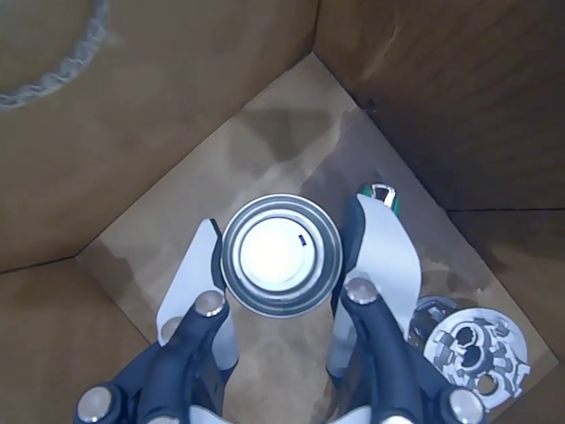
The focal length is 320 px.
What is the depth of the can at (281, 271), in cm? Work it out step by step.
Actual size ≈ 3.9 cm
Edges: (281, 194), (281, 318)
Size in pixels = 318 − 194 = 124 px
Depth = focal length × actual size / size in pixels = 320 × 3.9 / 124 = 10.1 cm
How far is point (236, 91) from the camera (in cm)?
17.9
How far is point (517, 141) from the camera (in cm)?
11.4
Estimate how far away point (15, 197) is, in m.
0.116
